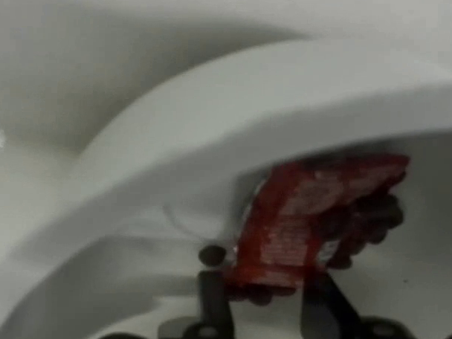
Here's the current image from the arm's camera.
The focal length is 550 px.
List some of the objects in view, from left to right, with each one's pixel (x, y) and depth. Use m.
1. small brown candy: [212, 256]; 0.165 m
2. small brown candy: [261, 295]; 0.164 m
3. red snack packet: [304, 214]; 0.139 m
4. small brown candy: [332, 224]; 0.141 m
5. small brown candy: [377, 204]; 0.138 m

